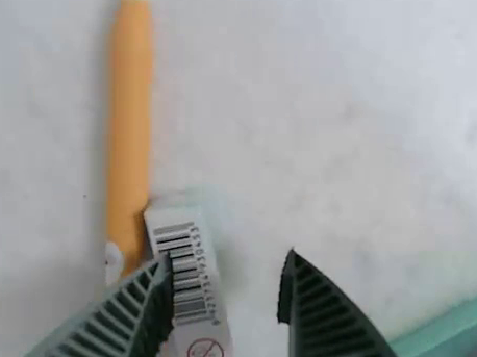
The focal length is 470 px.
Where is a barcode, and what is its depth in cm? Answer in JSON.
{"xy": [173, 238], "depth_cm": 13.6}
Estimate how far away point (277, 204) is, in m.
0.146
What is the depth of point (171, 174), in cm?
14.2
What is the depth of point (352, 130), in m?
0.141
